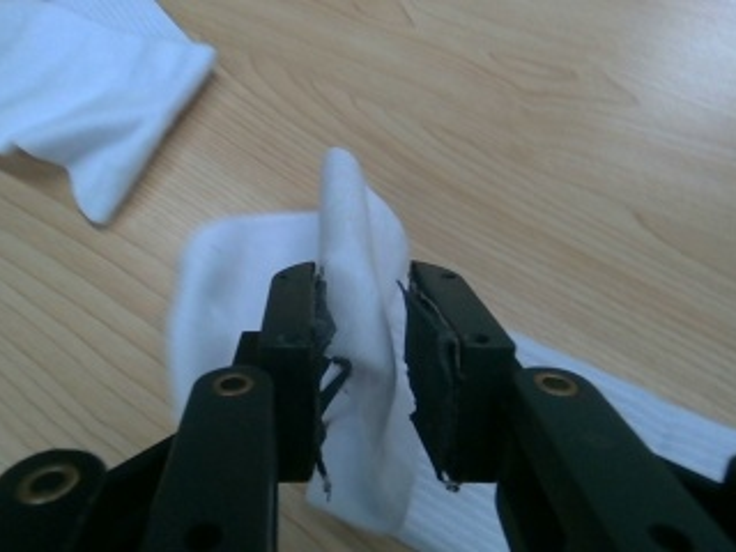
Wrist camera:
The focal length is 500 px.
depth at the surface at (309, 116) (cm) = 21
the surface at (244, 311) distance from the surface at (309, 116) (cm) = 9
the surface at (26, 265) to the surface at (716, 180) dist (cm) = 26
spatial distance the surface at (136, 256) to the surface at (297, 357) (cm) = 13
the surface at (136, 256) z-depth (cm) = 18
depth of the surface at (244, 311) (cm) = 17
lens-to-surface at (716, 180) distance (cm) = 19
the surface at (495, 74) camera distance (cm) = 21
